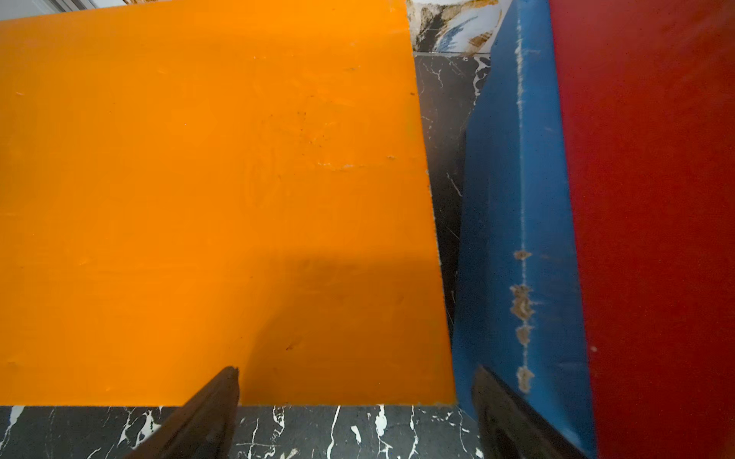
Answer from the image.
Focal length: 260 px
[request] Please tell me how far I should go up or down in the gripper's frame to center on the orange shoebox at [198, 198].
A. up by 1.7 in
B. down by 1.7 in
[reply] A
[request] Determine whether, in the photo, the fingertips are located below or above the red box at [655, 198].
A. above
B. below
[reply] B
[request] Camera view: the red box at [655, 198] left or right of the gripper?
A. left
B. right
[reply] B
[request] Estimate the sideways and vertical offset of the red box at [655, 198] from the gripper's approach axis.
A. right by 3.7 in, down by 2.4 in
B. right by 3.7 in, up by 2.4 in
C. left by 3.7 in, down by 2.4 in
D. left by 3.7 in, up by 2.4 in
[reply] B
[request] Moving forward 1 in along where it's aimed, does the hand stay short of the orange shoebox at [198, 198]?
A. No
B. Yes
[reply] B
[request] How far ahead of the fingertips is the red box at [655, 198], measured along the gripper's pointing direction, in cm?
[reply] 1.5 cm
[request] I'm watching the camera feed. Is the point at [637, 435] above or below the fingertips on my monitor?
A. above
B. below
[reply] B
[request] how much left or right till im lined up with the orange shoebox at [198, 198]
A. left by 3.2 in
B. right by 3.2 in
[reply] A
